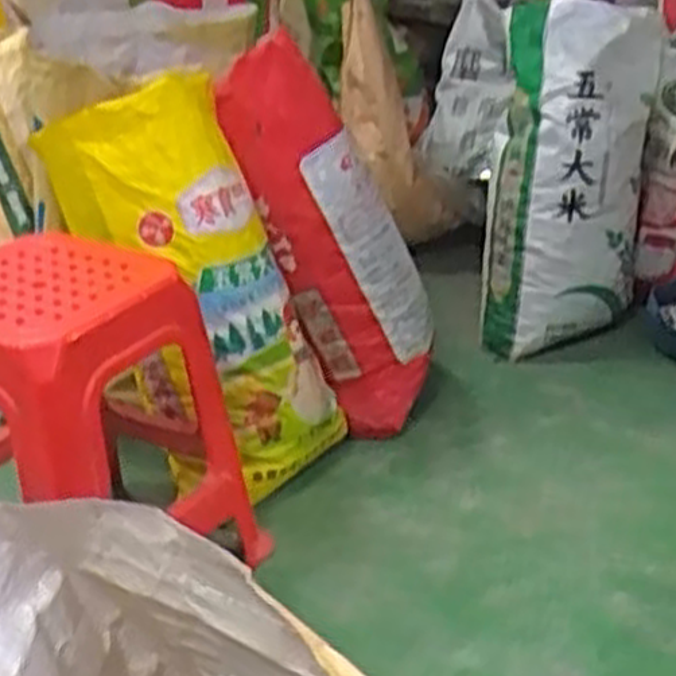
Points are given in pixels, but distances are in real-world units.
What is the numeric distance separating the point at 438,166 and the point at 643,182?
2.393ft

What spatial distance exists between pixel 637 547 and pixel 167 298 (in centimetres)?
82.8

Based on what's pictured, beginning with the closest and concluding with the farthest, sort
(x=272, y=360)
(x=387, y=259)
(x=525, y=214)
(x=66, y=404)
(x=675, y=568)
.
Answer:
(x=66, y=404), (x=675, y=568), (x=272, y=360), (x=387, y=259), (x=525, y=214)

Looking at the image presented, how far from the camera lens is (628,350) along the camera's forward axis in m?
2.140

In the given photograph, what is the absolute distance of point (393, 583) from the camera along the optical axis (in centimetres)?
157.9

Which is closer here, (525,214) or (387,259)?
(387,259)

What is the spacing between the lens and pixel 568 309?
213.1 cm

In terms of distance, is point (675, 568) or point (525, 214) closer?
point (675, 568)

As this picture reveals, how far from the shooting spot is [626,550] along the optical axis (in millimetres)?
1671

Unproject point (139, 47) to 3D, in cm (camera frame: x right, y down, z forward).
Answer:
(-40.0, -58.3, 218.8)

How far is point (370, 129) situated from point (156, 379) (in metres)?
1.157

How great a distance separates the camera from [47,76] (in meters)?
1.802

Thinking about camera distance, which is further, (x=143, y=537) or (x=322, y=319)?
(x=322, y=319)

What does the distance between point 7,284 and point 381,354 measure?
750mm

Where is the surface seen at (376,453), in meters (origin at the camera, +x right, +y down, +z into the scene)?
(0.070, 0.210, 1.942)

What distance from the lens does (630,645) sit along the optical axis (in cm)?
137.7

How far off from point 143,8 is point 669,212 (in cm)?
118.1

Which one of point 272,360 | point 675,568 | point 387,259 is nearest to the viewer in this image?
point 675,568

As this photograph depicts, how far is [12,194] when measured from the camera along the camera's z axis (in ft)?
7.203

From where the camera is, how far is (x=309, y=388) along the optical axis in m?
1.816

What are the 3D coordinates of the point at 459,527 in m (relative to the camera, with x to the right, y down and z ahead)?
(0.190, 0.295, 1.662)

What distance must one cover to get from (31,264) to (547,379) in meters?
1.029

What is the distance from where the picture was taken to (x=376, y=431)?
191.4 centimetres
